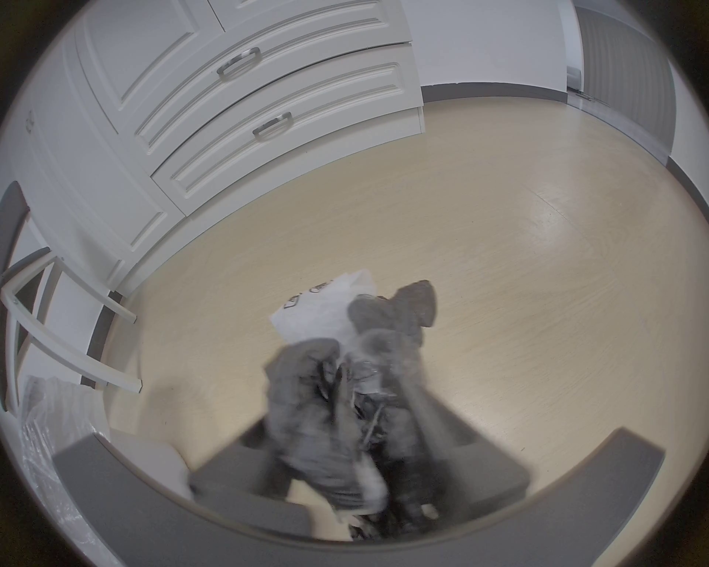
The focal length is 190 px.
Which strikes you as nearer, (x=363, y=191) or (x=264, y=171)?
(x=363, y=191)

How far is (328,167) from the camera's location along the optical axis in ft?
1.576

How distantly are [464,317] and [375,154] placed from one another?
462mm

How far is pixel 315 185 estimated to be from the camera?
432mm

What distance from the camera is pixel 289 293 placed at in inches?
10.10

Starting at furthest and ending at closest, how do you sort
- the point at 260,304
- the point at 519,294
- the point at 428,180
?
1. the point at 428,180
2. the point at 260,304
3. the point at 519,294

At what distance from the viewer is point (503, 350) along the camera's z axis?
0.463 ft

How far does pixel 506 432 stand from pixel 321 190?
19.29 inches

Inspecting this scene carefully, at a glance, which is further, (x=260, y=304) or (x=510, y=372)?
(x=260, y=304)

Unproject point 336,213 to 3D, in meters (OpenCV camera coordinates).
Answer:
(-0.032, -0.125, 0.329)

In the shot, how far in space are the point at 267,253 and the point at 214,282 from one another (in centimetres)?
14.3

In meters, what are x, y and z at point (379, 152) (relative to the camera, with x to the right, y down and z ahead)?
(0.064, -0.351, 0.447)

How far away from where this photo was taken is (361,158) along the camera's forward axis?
0.451 meters

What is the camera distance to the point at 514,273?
0.567ft

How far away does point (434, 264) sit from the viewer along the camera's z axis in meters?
0.212

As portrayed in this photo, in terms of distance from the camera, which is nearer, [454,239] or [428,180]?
[454,239]

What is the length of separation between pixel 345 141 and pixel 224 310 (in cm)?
50.6

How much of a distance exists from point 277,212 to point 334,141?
0.840 ft

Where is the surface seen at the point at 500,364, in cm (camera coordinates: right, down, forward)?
(12.8, 7.0, 13.6)

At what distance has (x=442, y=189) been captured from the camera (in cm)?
28.5

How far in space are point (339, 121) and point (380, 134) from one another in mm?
123

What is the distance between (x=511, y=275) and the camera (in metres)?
0.174

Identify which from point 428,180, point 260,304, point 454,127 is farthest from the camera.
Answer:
point 454,127
